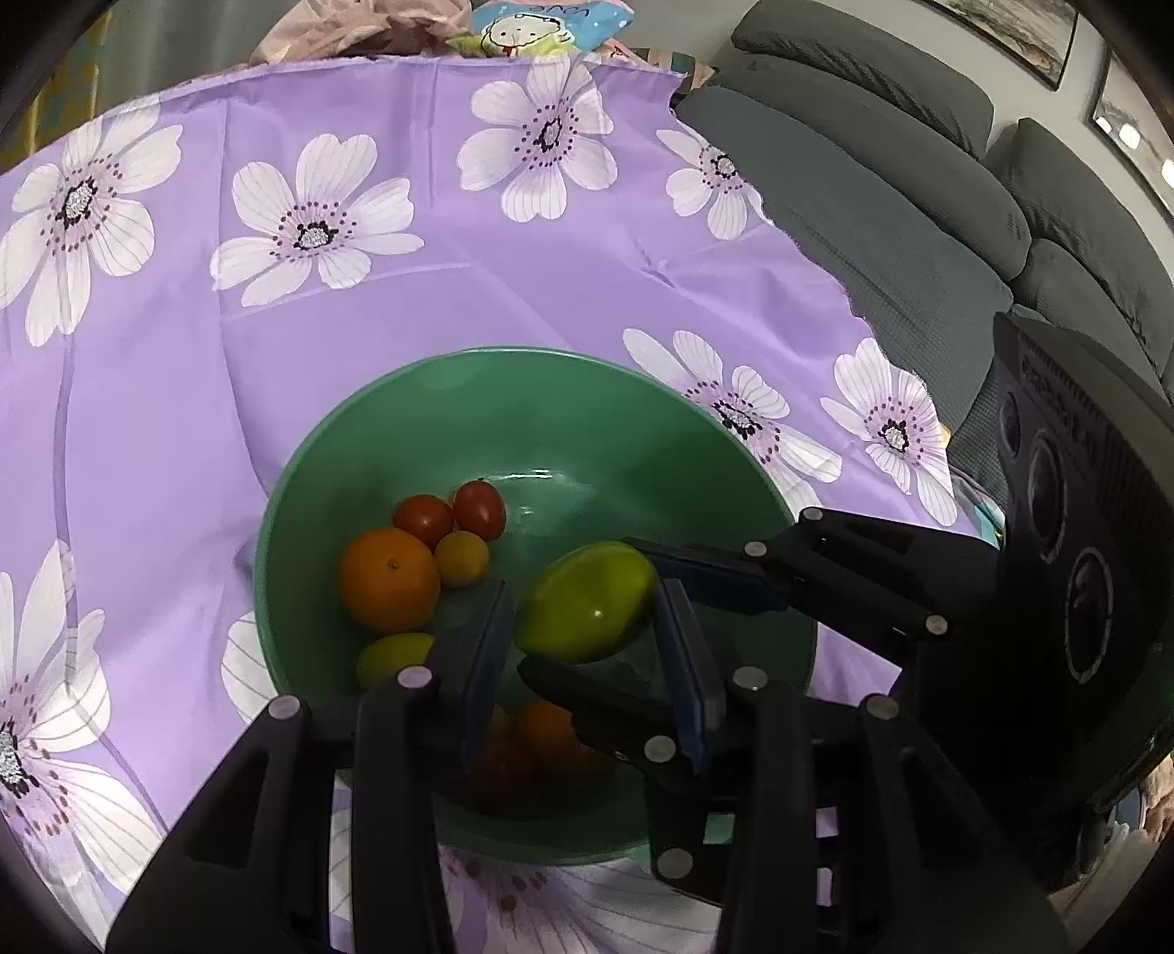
Question: To reach the green fruit at pixel 585,607 in this image, which way should the green bowl at pixel 588,452 go vertically?
Answer: down

Question: Would you say the dark red tomato at pixel 478,508 is narrower than 50 millimeters? (yes/no)
Answer: yes

Question: The dark red tomato at pixel 478,508 doesn't move, so does the green fruit at pixel 585,607 have to travel farther from the camera or closer to the camera to get to it?
Answer: farther

Question: is the green fruit at pixel 585,607 farther from the camera than the green bowl at pixel 588,452 or closer? one word please
Answer: closer

Question: Does the green fruit at pixel 585,607 measure under 10 millimeters across? (yes/no)
Answer: no

